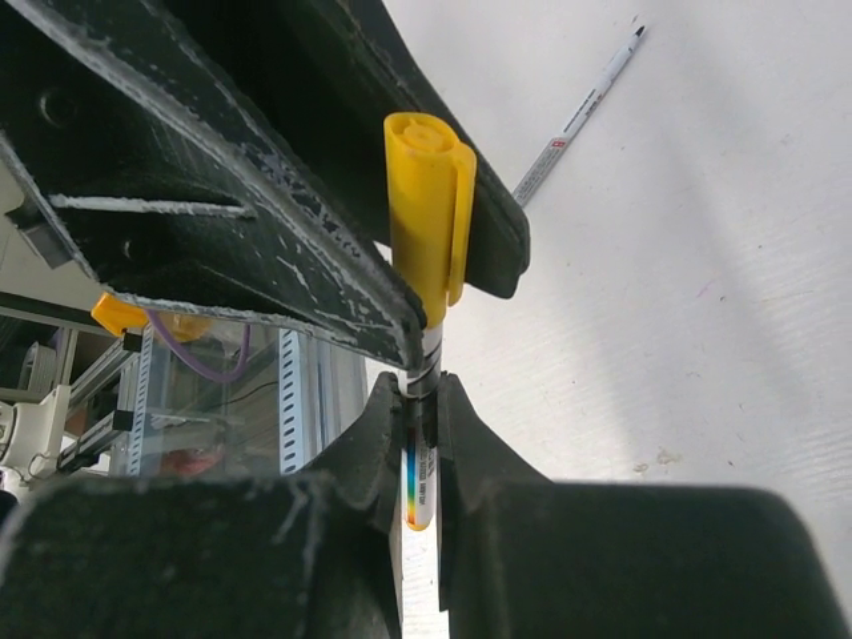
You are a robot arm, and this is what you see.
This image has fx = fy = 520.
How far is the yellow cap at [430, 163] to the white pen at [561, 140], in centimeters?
27.7cm.
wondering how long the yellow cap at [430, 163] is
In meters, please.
0.041m.
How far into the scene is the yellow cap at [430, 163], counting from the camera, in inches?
3.2in.
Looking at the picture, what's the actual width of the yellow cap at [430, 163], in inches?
0.5in.
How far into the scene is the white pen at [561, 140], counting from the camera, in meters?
0.330m.
